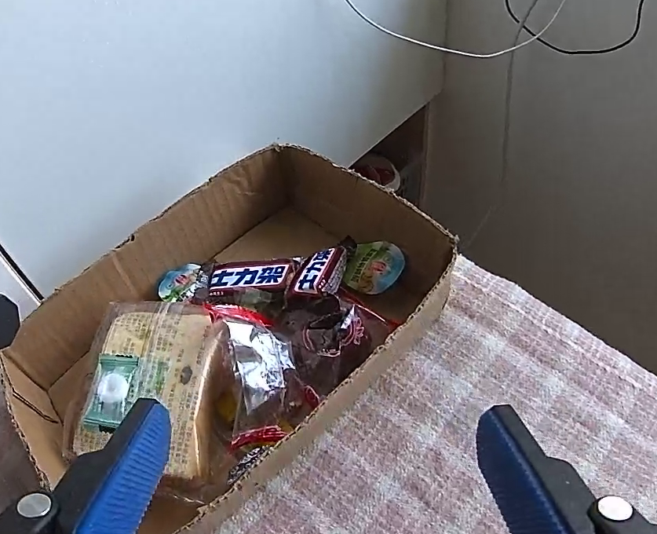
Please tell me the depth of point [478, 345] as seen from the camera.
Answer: 30.0 cm
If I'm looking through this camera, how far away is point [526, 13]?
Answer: 51.5 cm
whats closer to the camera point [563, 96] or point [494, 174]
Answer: Point [563, 96]
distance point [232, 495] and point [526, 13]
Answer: 60.4 cm
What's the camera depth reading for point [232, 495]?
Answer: 20.2 cm
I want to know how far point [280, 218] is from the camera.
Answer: 38.1 cm
